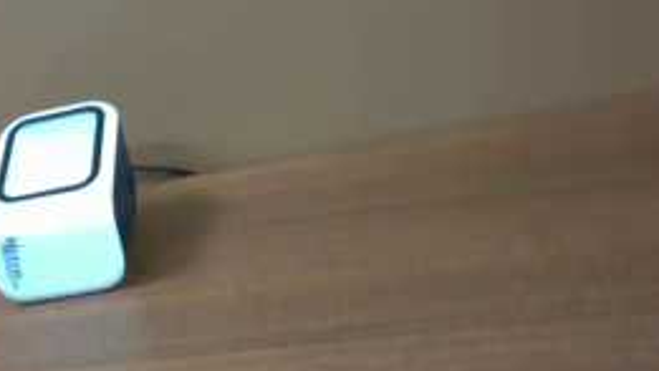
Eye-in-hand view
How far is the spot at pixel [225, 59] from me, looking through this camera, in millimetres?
Roughly 596 millimetres

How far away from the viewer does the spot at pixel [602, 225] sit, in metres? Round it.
Roughly 0.48 metres

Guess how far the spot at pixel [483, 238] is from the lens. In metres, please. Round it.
Roughly 0.49 metres

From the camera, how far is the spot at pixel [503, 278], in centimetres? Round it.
Roughly 45 centimetres

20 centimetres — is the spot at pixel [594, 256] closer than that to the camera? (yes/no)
No

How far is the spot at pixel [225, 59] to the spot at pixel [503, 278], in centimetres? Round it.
Roughly 26 centimetres

